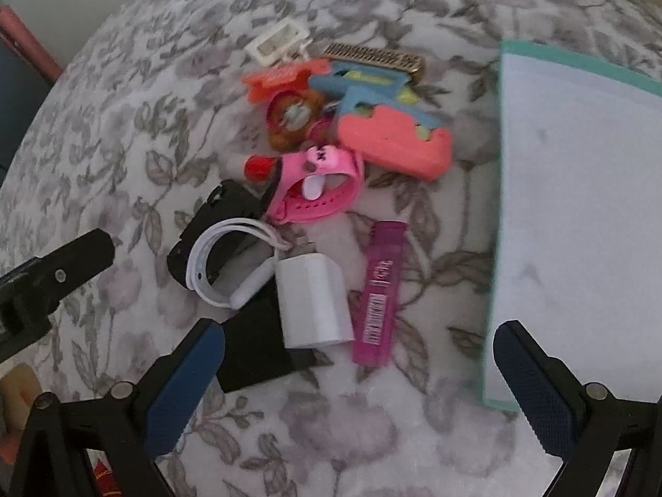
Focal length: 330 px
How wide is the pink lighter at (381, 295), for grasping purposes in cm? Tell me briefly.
The pink lighter at (381, 295): about 2.0 cm.
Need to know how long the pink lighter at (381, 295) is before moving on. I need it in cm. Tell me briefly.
Estimated 8.2 cm.
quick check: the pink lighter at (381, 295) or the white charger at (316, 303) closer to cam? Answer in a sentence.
The white charger is in front.
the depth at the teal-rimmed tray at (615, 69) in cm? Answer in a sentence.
The teal-rimmed tray at (615, 69) sits about 16.9 cm away.
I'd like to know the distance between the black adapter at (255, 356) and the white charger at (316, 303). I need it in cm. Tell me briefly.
Roughly 4.8 cm.
